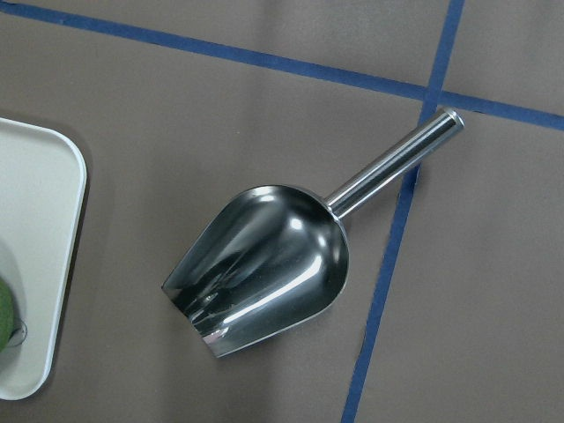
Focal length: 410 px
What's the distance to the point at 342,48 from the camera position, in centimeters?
29.6 centimeters

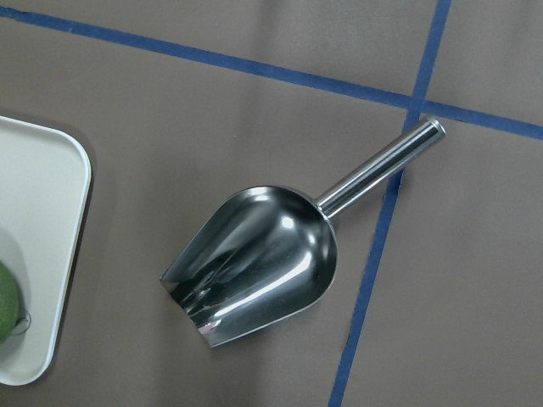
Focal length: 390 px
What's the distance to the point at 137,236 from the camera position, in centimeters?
32.7 centimeters

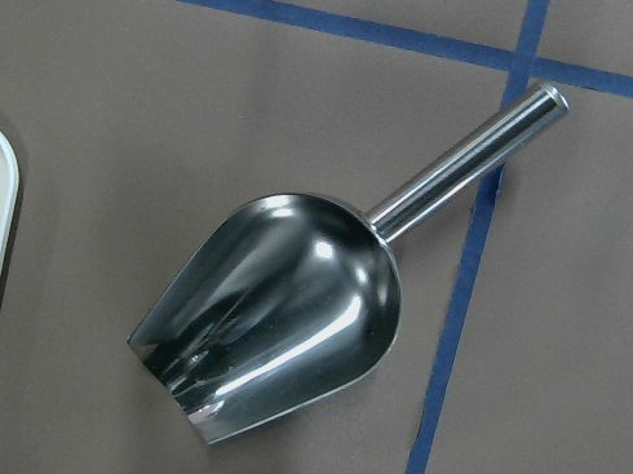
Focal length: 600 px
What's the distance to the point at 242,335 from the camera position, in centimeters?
29.2 centimeters

